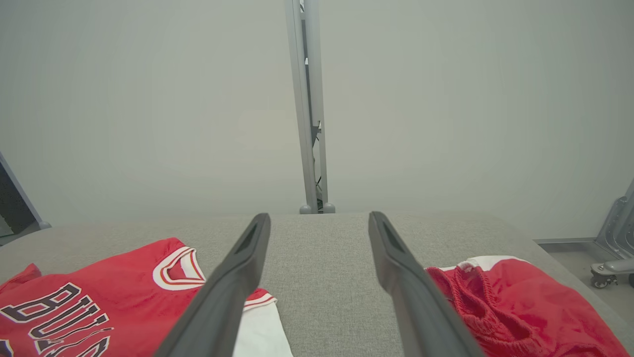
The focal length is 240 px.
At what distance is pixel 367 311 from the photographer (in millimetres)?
271

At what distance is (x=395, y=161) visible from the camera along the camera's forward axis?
71.5cm

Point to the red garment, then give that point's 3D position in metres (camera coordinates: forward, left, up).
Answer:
[515, 307], at (0.231, -0.194, -0.106)

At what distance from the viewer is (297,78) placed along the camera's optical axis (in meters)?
0.631

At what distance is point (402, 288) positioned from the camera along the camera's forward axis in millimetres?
72

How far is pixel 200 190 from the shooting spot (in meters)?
0.780

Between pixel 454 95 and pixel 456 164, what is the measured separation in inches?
7.58

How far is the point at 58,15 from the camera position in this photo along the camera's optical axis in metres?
0.566

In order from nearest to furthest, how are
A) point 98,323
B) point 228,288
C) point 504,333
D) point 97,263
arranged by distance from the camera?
1. point 228,288
2. point 504,333
3. point 98,323
4. point 97,263

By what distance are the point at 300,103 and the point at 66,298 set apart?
1.936 ft

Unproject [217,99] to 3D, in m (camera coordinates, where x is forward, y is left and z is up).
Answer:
(0.658, 0.267, 0.265)

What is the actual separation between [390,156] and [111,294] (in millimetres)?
665

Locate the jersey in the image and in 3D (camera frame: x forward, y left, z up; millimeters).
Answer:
(99, 297), at (272, 248, -113)

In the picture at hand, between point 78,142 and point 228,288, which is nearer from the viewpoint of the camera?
point 228,288

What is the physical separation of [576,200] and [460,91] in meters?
0.533

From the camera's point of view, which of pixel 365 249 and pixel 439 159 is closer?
pixel 365 249

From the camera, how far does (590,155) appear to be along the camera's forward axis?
2.174 ft

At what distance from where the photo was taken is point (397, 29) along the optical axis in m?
0.568

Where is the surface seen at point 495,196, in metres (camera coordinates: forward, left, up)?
(0.741, -0.549, 0.005)
